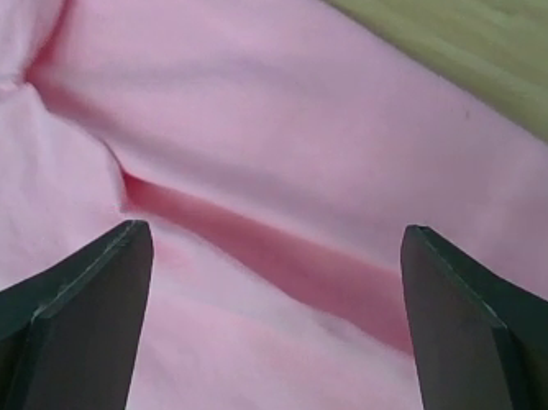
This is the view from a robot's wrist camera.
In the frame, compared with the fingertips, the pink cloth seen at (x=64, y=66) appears higher.
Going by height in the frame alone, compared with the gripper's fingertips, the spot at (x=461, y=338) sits lower.
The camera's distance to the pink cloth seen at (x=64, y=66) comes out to 32.5 cm.
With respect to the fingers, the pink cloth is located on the left.
